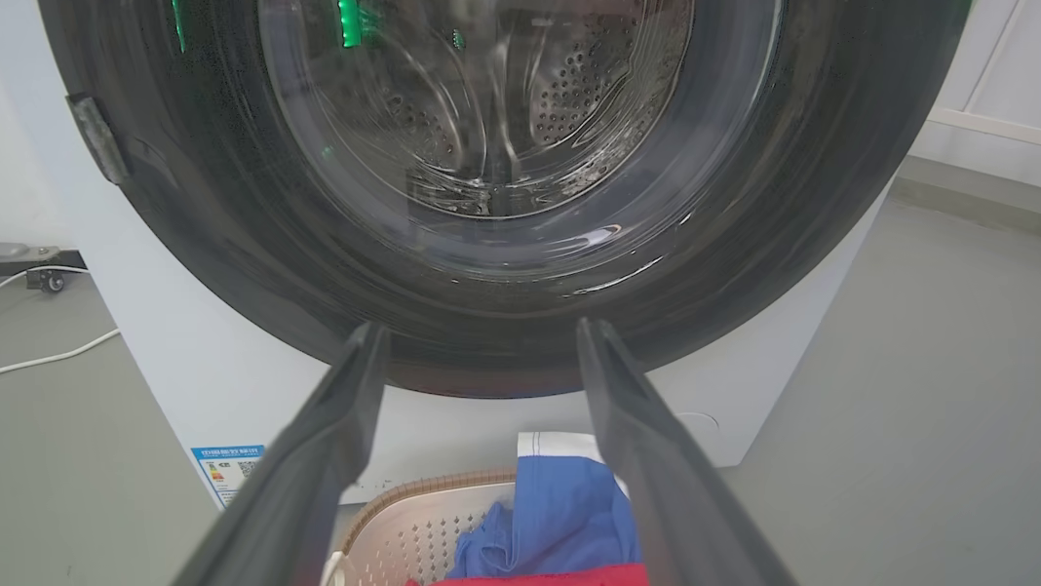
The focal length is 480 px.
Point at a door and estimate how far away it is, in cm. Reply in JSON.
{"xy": [811, 209], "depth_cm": 31.9}
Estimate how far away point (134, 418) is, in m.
0.651
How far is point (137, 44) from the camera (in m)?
0.234
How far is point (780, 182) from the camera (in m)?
0.317
